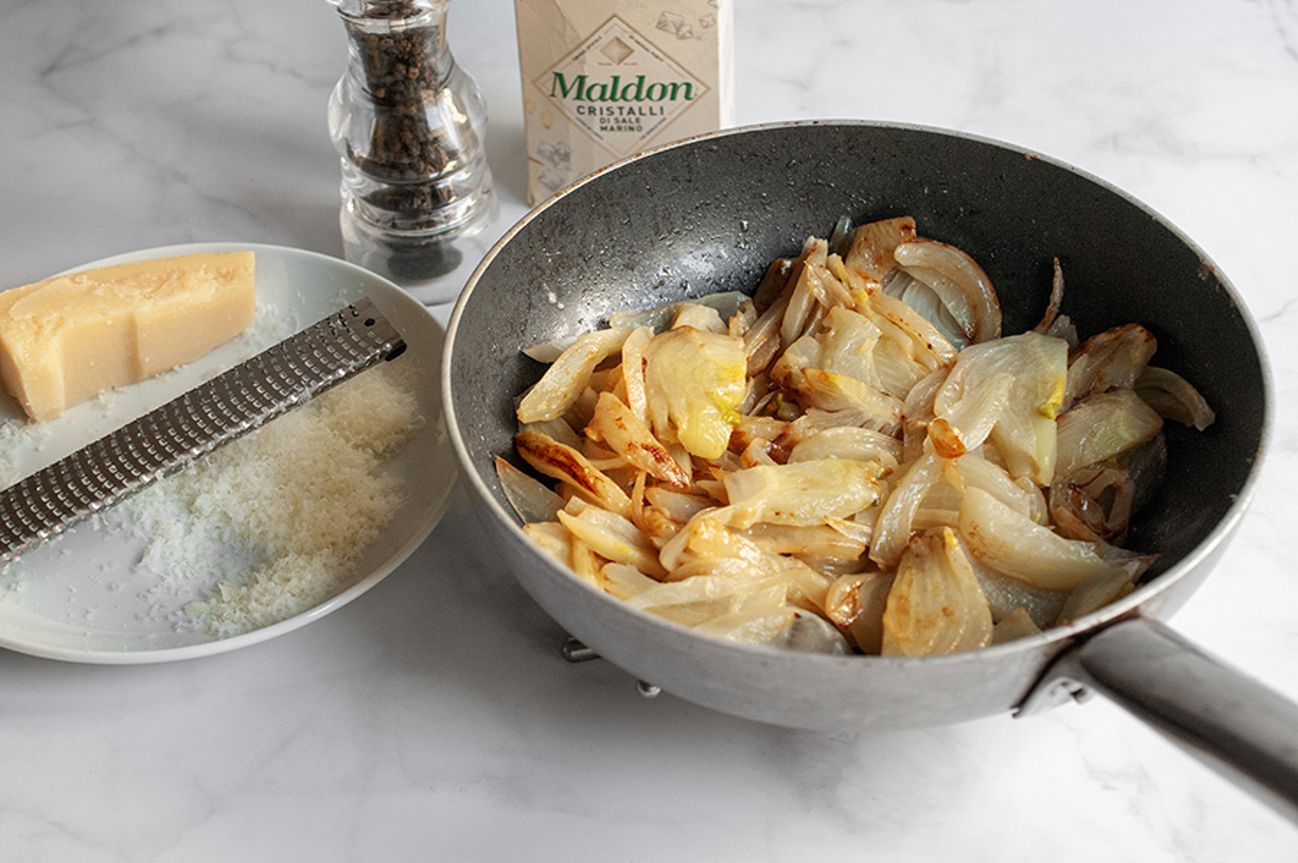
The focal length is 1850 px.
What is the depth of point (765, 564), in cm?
69.4
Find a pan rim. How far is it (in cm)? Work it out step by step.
Pixel: (874, 661)
Endpoints: (442, 373), (1255, 476)
Span in the image = √((1255 - 442)² + (476 - 373)²) = 819 px
Physical span ≈ 27.5 cm
Distance = focal length · physical span / span in the image = 1850 · 27.5 / 819 = 62.1 cm
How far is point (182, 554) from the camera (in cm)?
75.9
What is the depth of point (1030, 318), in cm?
81.6
